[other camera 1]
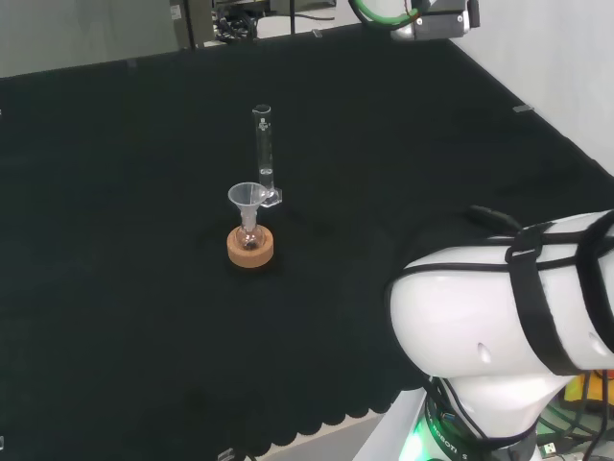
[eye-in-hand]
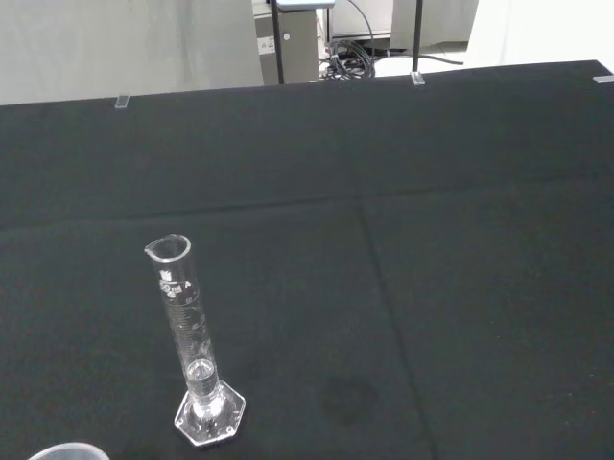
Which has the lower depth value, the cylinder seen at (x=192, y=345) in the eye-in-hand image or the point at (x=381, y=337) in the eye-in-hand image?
The cylinder seen at (x=192, y=345) in the eye-in-hand image.
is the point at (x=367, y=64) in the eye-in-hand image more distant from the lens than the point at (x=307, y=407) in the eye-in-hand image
Yes.
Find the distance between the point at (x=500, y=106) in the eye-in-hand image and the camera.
93.7 centimeters.
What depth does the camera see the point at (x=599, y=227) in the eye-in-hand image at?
70.2 centimeters.
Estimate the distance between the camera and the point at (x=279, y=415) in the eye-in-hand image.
51.8 centimeters.
